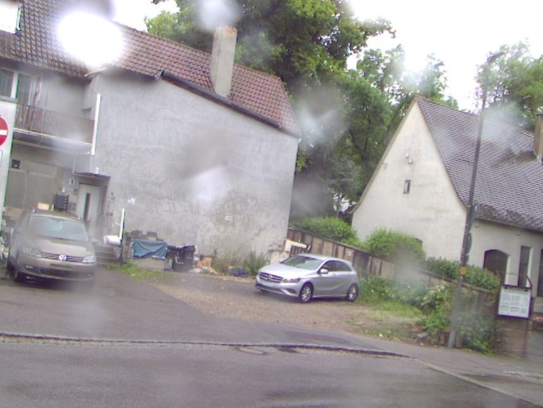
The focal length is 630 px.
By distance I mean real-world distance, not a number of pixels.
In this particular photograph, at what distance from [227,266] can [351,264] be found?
6333 millimetres

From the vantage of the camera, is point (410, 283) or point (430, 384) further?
point (410, 283)

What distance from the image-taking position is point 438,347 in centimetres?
1730

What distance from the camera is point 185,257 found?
82.3ft

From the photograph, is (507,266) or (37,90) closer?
(37,90)

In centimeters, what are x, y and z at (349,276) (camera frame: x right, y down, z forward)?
(264, 236, 2121)

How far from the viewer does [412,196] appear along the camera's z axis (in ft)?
110

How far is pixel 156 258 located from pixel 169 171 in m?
4.41

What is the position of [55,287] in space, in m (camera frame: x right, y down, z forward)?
(-5.11, 1.89, 14.55)

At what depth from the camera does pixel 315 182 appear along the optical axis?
5108 cm

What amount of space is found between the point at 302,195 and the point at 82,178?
2958 centimetres

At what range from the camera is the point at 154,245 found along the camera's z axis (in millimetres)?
22504

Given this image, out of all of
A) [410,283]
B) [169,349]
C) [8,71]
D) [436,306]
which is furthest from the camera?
[8,71]

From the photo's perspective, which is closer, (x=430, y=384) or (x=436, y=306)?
(x=430, y=384)

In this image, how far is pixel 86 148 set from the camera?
2406 centimetres

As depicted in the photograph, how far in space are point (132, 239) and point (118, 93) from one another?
225 inches

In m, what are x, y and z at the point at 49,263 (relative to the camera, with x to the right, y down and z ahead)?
(-5.03, 1.29, 13.97)

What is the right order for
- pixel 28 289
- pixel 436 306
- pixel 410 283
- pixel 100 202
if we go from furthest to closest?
1. pixel 100 202
2. pixel 410 283
3. pixel 436 306
4. pixel 28 289

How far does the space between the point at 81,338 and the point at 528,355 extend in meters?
14.6

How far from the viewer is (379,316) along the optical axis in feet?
60.9

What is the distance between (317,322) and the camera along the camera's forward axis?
16773 millimetres

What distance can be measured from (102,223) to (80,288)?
10160mm

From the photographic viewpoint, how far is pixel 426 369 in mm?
12548
